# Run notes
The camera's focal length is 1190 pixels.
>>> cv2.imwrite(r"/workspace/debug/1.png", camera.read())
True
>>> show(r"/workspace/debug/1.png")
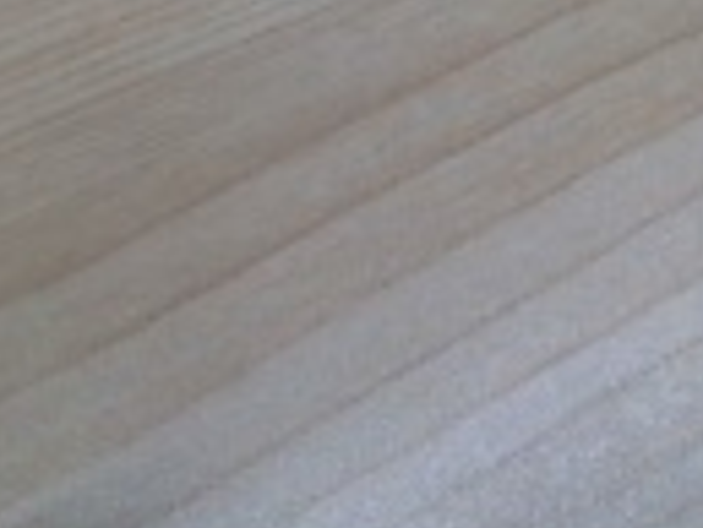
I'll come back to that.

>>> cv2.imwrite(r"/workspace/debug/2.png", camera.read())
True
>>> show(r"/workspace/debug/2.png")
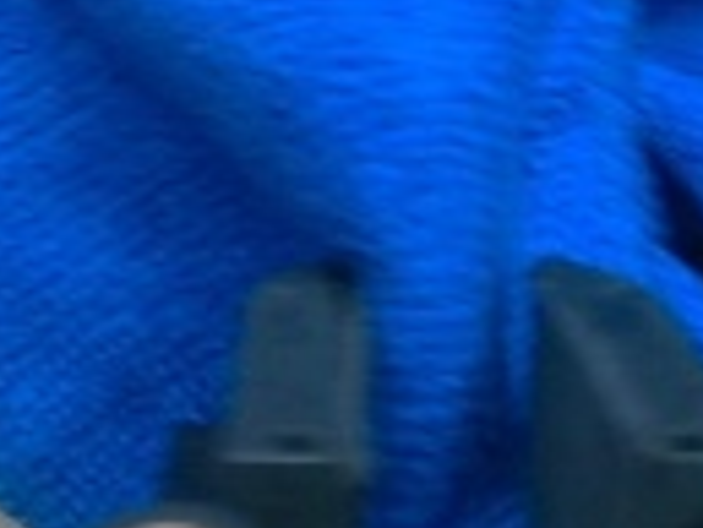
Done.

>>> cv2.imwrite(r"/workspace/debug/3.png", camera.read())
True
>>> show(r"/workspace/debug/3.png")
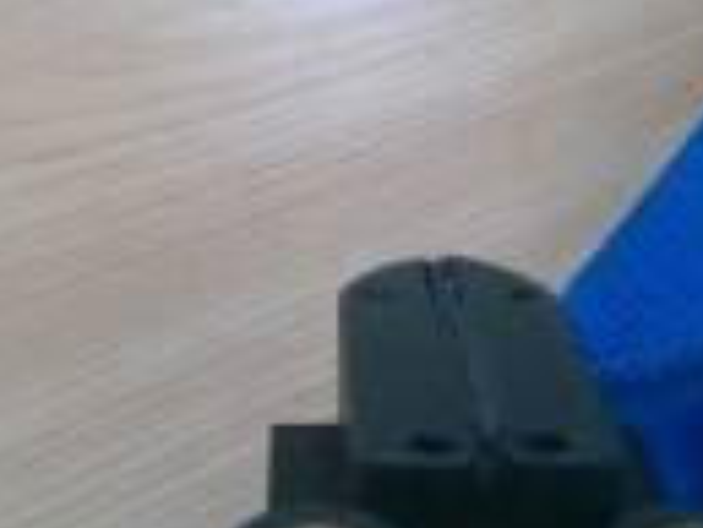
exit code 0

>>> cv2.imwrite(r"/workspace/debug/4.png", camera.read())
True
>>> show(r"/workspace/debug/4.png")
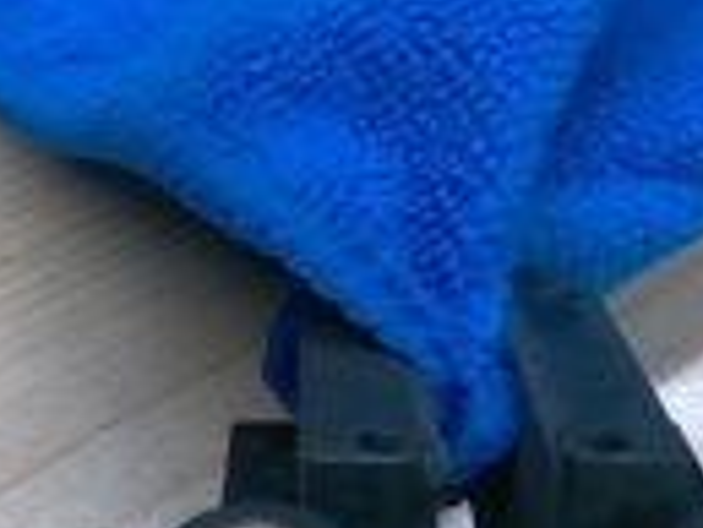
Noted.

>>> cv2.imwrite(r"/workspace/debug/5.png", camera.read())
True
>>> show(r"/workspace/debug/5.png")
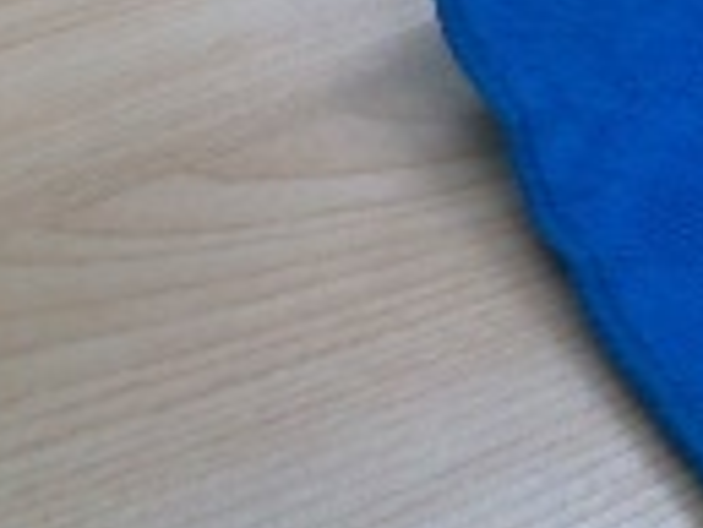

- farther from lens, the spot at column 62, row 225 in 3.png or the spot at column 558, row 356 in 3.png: the spot at column 62, row 225 in 3.png
